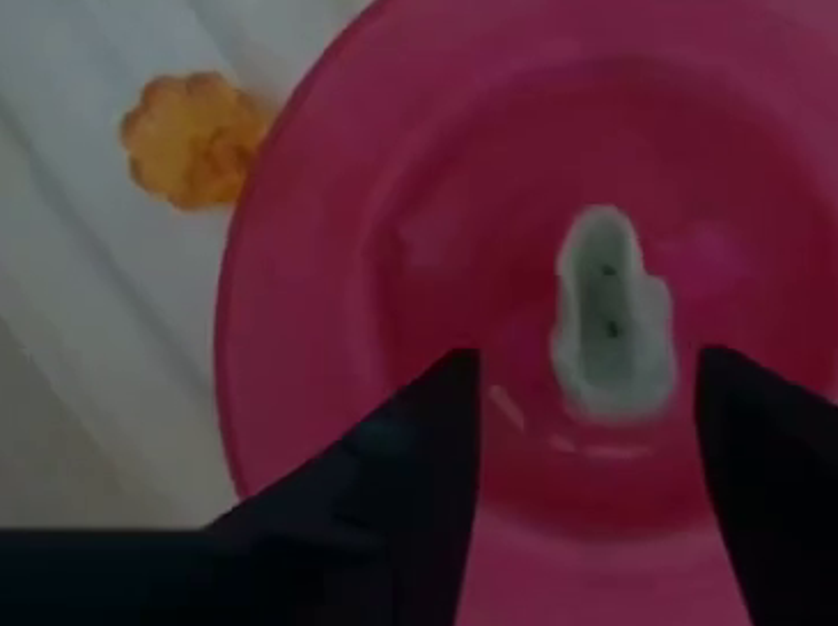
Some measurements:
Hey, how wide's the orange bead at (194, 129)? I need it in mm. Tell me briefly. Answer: 24 mm wide.
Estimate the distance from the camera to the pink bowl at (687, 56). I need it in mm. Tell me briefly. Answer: Estimated at 136 mm.
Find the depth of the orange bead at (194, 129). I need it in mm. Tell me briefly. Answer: I'd estimate 130 mm.
